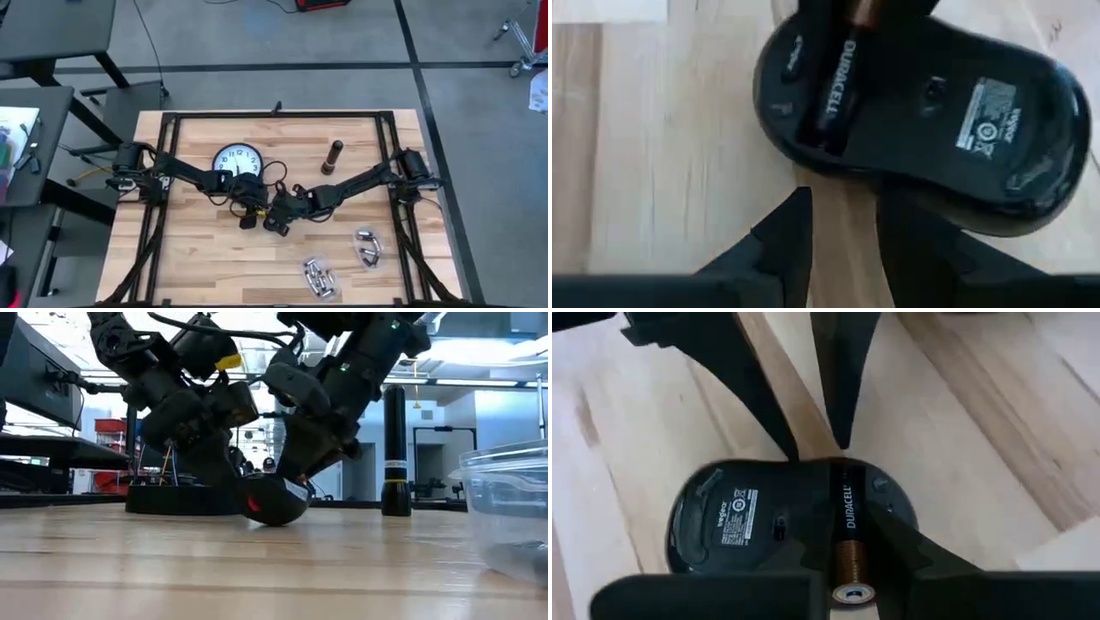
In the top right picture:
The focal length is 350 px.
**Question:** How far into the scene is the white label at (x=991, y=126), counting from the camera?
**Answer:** Estimated at 11.0 centimeters.

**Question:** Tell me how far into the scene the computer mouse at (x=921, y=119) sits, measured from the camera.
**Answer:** Around 11.1 centimeters.

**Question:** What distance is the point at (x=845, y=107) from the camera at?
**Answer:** Roughly 11.0 centimeters from the viewpoint.

